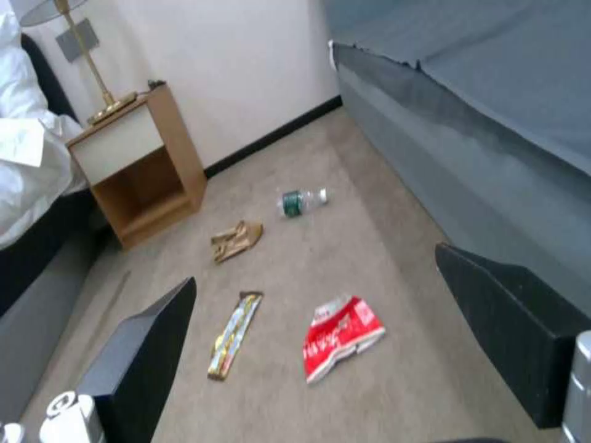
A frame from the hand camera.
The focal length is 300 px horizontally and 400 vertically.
Tell me the actual length of the small bottle.
(1) 11.1 inches (2) 6.6 inches

2

Between the small bottle and the red-and-white packet, what's closest to the camera?
(1) the small bottle (2) the red-and-white packet

2

Compare the depth of the tan paper bag and the yellow-green wrapper. Which is farther?
(1) the tan paper bag (2) the yellow-green wrapper

1

Measure the straight-line distance from the small bottle to the red-and-white packet.
(1) 10.6 inches (2) 31.5 inches (3) 18.3 inches (4) 54.3 inches

3

